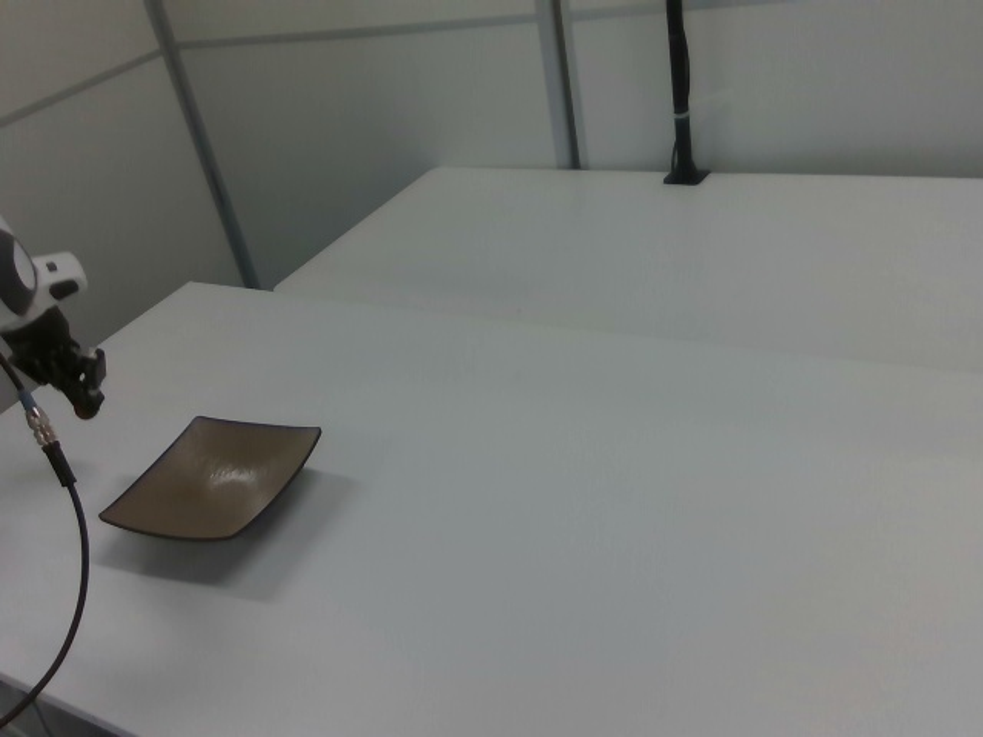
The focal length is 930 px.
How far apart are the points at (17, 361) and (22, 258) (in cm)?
23.7
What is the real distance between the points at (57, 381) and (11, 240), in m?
0.266
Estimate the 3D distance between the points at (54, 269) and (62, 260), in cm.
2.1
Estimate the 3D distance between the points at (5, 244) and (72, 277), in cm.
11.8
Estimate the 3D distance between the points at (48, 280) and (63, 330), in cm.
8.1
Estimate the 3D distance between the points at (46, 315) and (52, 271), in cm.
5.7
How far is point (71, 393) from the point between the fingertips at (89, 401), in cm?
2.6
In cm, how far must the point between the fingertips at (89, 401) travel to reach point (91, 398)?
3.0
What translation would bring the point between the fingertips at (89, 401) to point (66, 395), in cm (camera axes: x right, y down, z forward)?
-2.2, -0.9, -2.2
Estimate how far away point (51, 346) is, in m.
1.171
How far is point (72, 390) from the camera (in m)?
1.278
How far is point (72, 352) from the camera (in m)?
1.200
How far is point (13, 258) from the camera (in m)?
1.016
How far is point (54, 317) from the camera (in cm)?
116.8
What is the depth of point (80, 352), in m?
1.203
